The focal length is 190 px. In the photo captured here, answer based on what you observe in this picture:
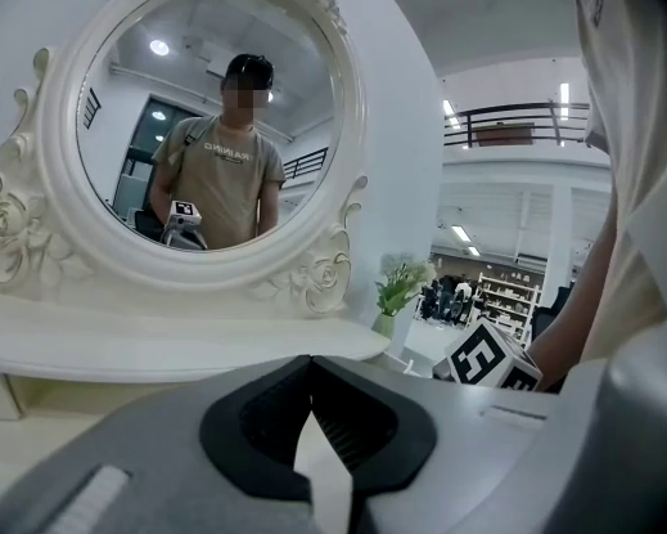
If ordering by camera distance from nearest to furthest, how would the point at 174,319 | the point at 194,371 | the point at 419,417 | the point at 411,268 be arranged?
the point at 419,417 < the point at 194,371 < the point at 174,319 < the point at 411,268

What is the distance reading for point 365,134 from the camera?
38.5 cm

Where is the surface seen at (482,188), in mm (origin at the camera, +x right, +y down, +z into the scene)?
(2245, -1140, 2442)

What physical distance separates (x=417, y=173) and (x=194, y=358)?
78.9cm

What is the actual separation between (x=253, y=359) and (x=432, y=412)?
8.22 inches

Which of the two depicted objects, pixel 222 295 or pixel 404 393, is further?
pixel 222 295

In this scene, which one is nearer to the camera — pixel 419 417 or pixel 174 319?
pixel 419 417

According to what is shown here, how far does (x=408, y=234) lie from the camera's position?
2.165 ft

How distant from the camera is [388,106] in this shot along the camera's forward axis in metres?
0.457

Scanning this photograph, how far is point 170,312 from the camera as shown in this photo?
0.211 meters

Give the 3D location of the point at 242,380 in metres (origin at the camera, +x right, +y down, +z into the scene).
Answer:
(-0.036, 0.047, 0.068)

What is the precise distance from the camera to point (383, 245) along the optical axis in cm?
55.2

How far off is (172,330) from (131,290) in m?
0.075

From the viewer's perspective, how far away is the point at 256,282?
0.972ft

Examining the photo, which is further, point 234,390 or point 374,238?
point 374,238

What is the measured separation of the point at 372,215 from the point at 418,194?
31.9cm

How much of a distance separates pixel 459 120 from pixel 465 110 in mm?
256

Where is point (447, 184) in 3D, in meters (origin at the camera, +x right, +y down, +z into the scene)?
(1.782, -1.246, 2.675)

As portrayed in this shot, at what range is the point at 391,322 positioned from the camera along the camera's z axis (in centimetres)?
45.5

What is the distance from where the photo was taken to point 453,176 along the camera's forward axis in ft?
8.302

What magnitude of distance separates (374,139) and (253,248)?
402mm

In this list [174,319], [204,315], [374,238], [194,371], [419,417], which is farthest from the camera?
[374,238]

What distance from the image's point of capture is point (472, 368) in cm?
16.0
